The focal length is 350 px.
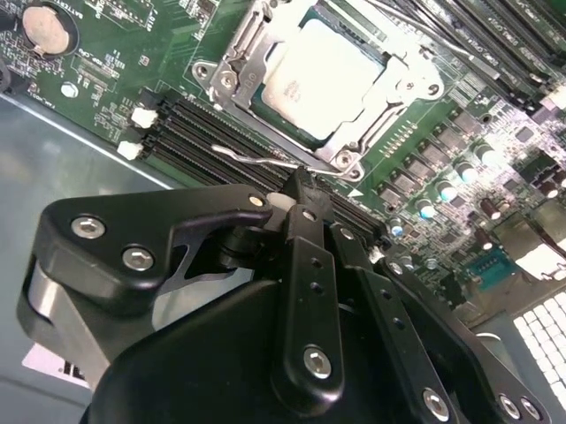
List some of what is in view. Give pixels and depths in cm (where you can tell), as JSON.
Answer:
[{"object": "coin battery", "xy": [48, 26], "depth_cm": 15.3}, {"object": "cpu cover", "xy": [238, 62], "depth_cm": 15.8}, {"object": "thin wire locking lever", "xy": [253, 161]}]

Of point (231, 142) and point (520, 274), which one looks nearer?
point (231, 142)

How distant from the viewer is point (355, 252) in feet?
0.38

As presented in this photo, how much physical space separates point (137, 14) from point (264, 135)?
0.08m

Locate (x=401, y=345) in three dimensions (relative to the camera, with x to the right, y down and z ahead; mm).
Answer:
(26, 29, 76)

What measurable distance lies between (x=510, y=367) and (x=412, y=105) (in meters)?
0.15

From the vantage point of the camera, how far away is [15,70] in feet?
0.56

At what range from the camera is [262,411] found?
0.06 metres

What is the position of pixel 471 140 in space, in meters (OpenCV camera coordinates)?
(0.096, -0.036, 0.176)

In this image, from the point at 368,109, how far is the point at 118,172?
5.13 inches

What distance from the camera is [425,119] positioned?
17.2 centimetres

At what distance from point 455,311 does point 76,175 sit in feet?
0.73

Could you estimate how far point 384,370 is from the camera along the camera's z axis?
72mm

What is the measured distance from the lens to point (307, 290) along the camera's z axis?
0.08 m

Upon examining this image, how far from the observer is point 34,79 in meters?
0.17

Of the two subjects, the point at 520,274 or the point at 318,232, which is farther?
the point at 520,274

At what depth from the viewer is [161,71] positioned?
167 mm

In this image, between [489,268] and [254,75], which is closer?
[254,75]
